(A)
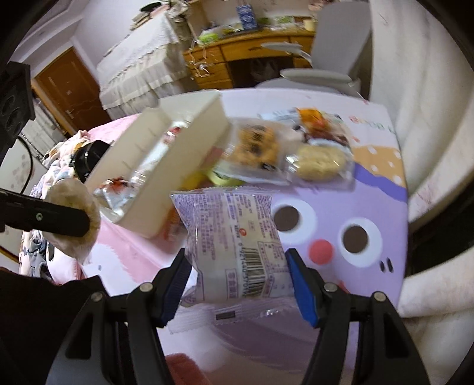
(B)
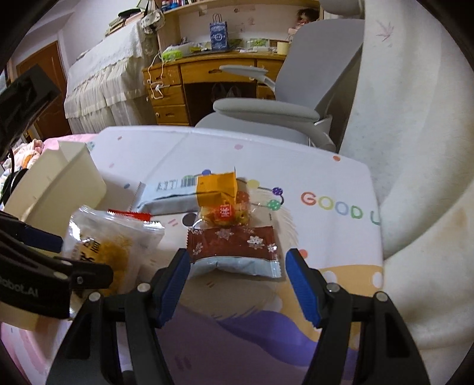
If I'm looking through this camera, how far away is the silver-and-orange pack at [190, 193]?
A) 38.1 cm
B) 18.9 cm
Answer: B
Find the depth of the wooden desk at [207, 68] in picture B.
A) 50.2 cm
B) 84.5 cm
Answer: B
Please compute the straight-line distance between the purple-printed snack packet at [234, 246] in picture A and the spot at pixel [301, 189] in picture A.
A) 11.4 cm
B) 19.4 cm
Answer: B
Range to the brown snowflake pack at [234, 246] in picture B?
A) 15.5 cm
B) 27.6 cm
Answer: A
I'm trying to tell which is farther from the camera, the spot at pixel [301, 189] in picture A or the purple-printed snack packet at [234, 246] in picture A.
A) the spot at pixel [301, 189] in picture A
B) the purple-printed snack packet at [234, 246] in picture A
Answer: A
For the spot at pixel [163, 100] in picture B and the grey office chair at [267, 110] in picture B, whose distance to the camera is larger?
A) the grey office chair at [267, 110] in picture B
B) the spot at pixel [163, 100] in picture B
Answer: B
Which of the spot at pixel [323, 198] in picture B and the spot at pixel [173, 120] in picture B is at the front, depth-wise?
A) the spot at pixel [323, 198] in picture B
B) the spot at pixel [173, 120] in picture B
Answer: A
